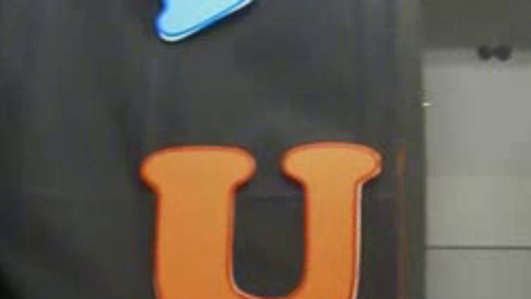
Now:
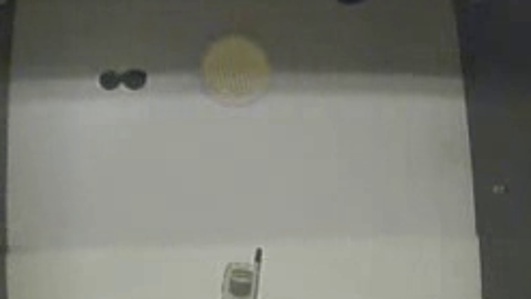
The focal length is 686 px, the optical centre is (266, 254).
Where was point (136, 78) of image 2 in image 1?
[503, 52]
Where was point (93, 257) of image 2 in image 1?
[476, 183]
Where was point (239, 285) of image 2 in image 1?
out of view
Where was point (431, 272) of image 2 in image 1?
out of view
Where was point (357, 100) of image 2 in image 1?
out of view
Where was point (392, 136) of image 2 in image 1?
out of view
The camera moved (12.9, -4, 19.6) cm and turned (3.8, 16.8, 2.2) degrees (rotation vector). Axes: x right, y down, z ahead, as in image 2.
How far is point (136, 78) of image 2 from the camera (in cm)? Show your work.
Same point in image 1: (503, 52)
Lens distortion: too large to triangulate
Estimated depth ≈ 46.5 cm
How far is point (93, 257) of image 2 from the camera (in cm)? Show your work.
Same point in image 1: (476, 183)
Lens distortion: too large to triangulate
Estimated depth ≈ 45.5 cm
